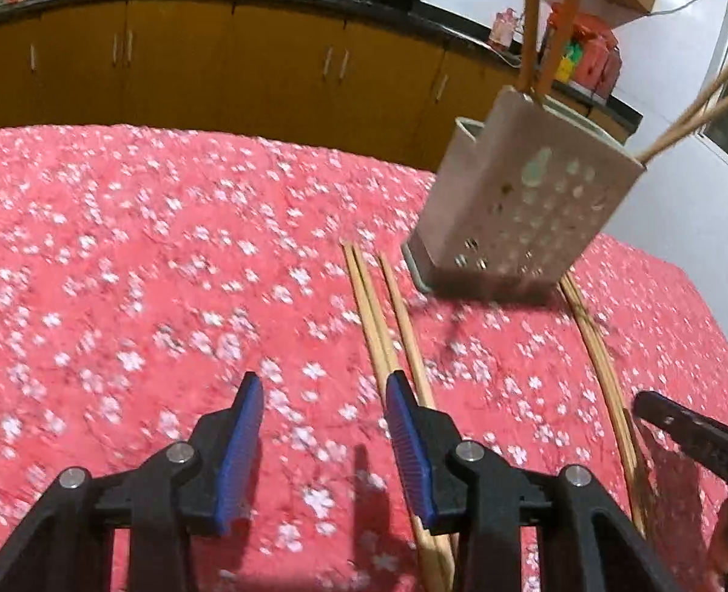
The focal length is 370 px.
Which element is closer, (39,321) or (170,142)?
(39,321)

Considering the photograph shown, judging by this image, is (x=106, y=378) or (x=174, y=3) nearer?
(x=106, y=378)

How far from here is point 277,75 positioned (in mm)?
1096

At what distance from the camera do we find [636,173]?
7.64 inches

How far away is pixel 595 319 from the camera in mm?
305

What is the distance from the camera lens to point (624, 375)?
0.261m

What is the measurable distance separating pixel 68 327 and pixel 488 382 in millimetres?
238

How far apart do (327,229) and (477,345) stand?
5.20 inches

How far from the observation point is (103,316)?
159mm

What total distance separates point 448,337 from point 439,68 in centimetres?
129.2

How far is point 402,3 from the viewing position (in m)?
1.150

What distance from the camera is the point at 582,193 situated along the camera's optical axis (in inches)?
8.00

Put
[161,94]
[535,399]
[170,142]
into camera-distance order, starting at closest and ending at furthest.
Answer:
[535,399], [170,142], [161,94]

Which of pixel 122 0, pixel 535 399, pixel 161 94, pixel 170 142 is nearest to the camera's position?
pixel 535 399

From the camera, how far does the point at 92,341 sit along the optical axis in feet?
0.486

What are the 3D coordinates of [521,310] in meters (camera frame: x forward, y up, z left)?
(0.272, -0.011, -0.123)

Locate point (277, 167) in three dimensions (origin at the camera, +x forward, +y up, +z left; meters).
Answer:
(0.302, 0.111, 0.073)

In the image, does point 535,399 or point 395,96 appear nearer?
point 535,399

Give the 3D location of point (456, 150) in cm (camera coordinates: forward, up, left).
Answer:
(20.8, 8.7, -5.7)

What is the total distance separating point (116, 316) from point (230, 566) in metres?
0.134

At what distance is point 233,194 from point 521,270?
0.219 meters

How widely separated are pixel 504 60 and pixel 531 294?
1.326 m

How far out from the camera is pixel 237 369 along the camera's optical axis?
0.169m
